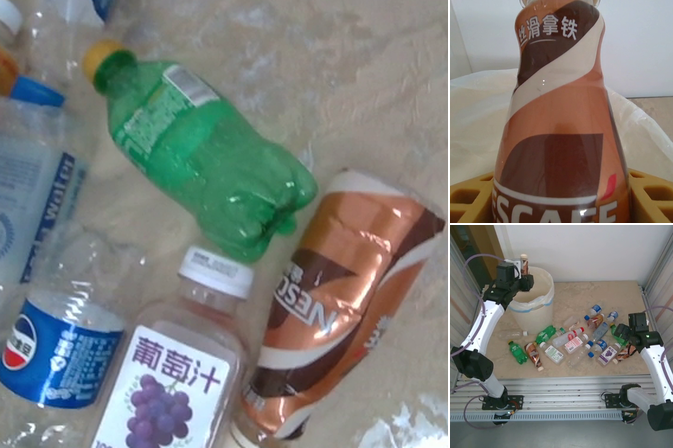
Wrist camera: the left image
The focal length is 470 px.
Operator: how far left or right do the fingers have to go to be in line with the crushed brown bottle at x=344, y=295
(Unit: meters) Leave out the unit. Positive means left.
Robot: -0.057
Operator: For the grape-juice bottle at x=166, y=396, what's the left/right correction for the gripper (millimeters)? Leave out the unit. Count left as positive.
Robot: 27
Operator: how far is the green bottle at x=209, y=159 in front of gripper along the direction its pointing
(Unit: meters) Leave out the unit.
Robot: 0.145
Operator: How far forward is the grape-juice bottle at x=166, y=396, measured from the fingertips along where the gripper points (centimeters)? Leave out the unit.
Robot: 9.6
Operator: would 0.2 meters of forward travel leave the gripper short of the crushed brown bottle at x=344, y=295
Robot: No
